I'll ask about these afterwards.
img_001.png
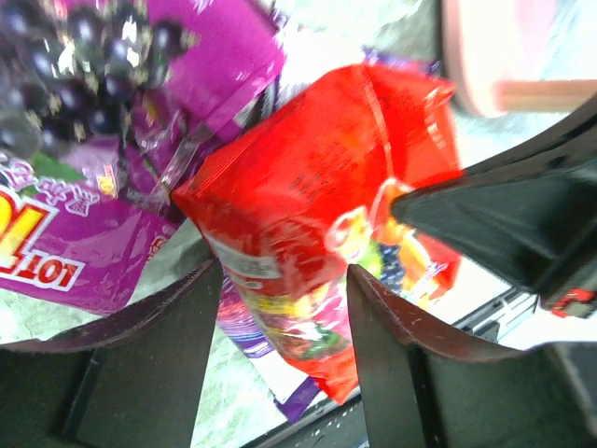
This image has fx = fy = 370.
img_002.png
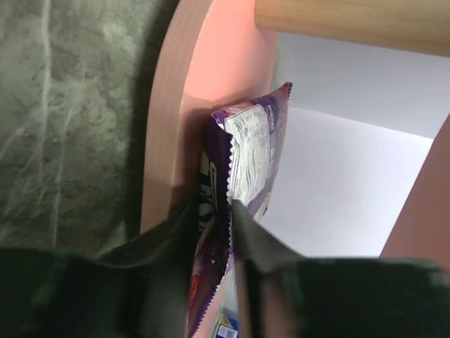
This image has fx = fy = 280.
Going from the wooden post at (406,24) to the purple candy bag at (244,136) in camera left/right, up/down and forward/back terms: 84 mm left, 58 mm down and 1 mm forward.
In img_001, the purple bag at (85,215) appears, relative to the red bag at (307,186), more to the left.
